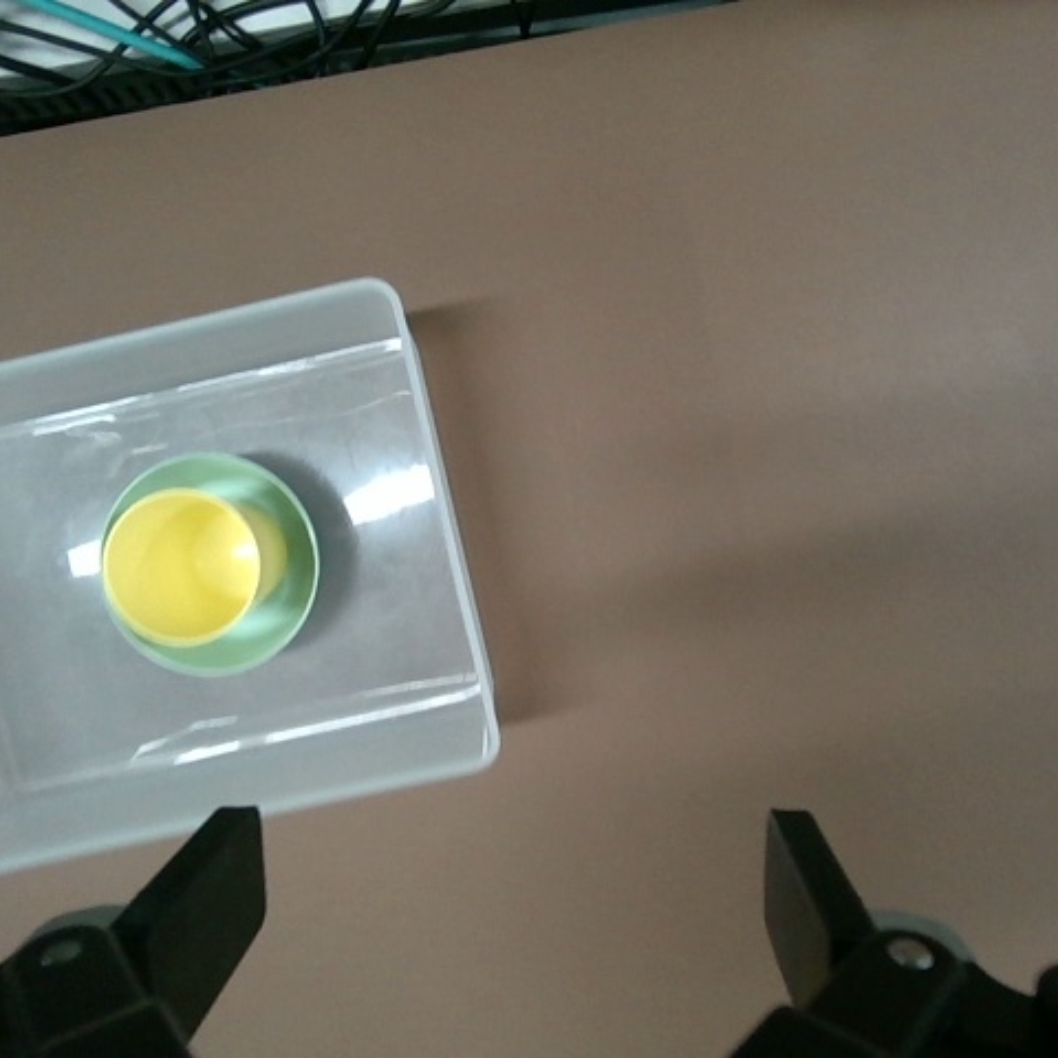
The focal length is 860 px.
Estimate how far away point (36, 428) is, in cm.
49.6
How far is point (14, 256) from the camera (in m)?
0.492
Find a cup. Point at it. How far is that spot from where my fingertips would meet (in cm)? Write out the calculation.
Where the fingertips would meet: at (515, 861), depth ~ 16.4 cm
Cup: at (192, 556), depth ~ 45.2 cm
Ahead = object depth - fingertip depth = 45.2 - 16.4 = 28.8 cm
Right of the fingertips ~ -19.0 cm
Down from the fingertips ~ -5.3 cm
Total distance = sqrt(ahead**2 + right**2 + down**2) = sqrt(28.8**2 + (-19.0)**2 + (-5.3)**2) = 34.9 cm
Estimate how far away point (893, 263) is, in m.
0.501
